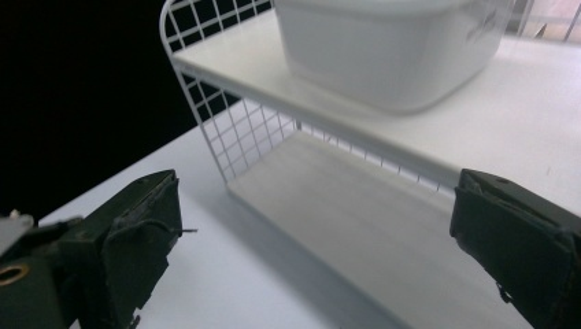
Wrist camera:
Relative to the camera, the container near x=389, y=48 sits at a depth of 5.9 inches.
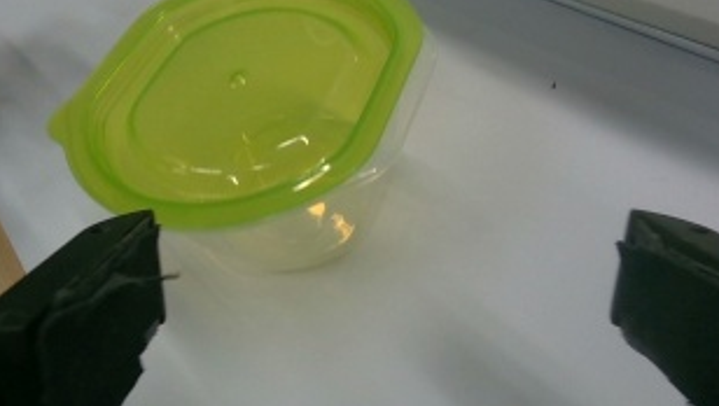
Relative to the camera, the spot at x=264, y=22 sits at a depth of 6.6 inches.
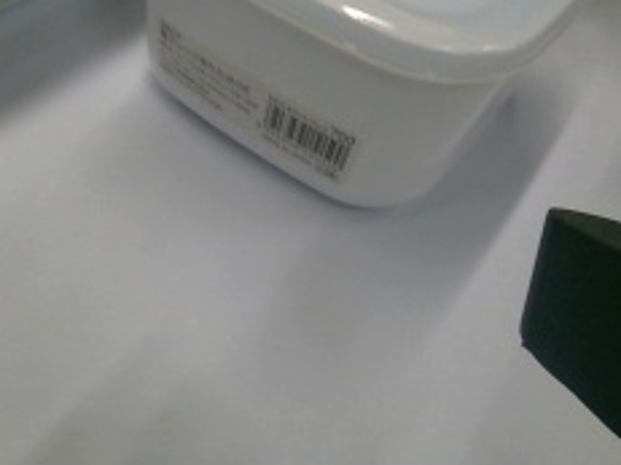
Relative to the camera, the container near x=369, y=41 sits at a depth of 5.0 inches.
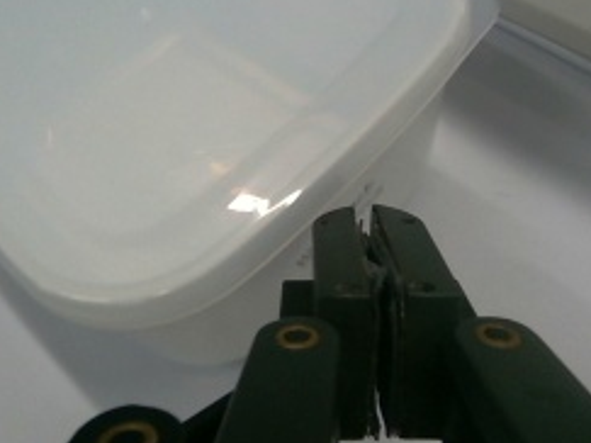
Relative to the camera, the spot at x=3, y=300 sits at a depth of 6.6 inches.
